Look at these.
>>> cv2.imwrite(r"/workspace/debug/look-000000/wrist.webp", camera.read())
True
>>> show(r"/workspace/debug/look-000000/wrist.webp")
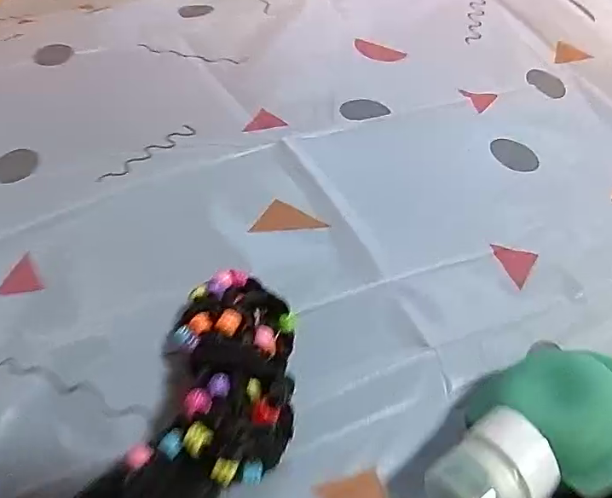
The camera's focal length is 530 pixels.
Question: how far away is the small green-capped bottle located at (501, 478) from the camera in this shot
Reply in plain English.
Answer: Roughly 14.2 cm from the viewpoint.

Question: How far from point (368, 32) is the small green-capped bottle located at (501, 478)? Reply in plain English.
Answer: My estimate is 33.3 cm.

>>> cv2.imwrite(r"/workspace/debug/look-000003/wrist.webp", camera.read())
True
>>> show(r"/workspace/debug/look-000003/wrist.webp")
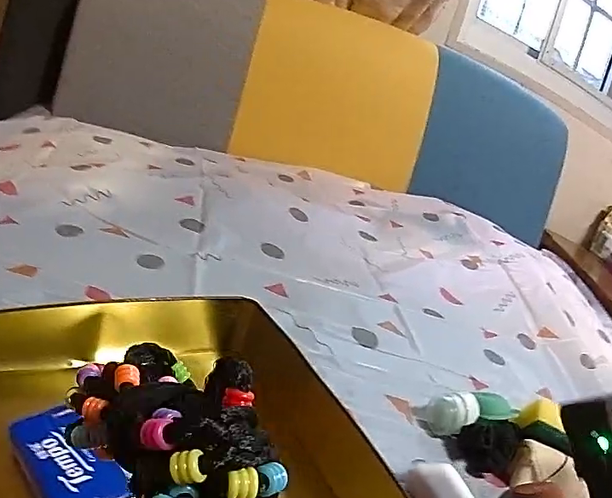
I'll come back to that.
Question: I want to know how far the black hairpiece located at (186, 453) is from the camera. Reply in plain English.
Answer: 10.3 cm or so.

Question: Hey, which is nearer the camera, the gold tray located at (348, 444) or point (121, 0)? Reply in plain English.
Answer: The gold tray located at (348, 444), it seems.

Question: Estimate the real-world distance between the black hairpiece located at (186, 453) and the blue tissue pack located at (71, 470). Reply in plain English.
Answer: Estimated: 16.9 cm.

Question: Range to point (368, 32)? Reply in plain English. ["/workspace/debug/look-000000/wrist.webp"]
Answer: It's about 38.1 cm away.

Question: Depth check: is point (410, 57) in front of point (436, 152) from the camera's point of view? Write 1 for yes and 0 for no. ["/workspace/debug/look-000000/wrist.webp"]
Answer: 0

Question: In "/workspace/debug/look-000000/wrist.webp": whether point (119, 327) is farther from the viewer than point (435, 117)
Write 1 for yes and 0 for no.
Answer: 0

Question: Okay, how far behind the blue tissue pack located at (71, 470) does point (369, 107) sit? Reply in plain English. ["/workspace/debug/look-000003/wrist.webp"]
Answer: I'd say 84.2 cm.

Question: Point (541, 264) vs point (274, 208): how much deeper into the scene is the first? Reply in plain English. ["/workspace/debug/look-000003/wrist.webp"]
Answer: Approximately 16.0 cm.

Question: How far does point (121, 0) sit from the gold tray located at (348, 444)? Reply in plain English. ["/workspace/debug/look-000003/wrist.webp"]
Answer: They're about 101.7 cm apart.

